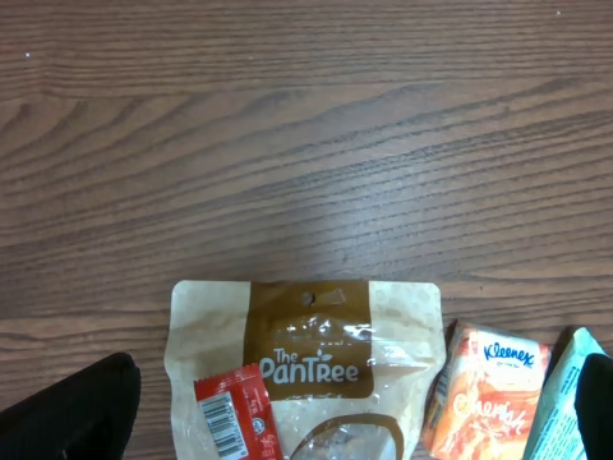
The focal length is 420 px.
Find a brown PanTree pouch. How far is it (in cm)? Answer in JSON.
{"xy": [307, 345], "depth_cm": 22.6}
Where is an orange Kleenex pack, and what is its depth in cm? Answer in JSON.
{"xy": [485, 396], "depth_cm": 22.4}
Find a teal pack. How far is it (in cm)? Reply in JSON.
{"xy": [566, 403], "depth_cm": 9.2}
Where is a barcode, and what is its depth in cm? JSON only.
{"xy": [225, 428], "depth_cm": 20.5}
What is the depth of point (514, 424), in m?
0.225
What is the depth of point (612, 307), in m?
0.264
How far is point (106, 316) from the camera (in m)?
0.234
